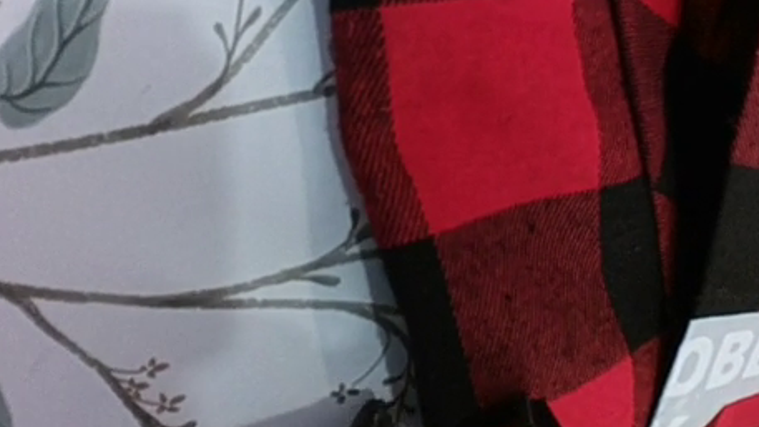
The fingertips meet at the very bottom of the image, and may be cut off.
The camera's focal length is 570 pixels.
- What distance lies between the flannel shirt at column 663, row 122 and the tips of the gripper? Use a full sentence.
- Measured from the fingertips, the flannel shirt is 2.9 inches away.
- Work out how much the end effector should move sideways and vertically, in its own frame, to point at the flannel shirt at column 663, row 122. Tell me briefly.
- Move 1.7 inches right and 1.6 inches up.
